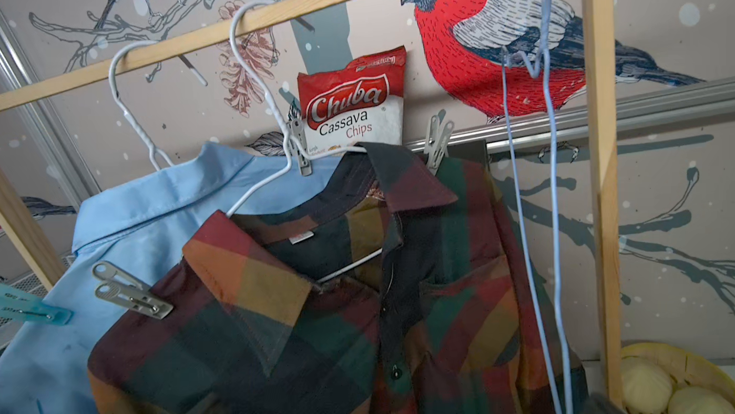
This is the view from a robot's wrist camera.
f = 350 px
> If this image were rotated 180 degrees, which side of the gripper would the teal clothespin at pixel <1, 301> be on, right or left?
right
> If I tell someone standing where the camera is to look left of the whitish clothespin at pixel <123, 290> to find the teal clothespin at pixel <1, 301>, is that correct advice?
yes
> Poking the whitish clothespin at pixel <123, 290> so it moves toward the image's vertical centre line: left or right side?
left
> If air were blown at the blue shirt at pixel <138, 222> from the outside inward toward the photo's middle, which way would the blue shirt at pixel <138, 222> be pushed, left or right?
right
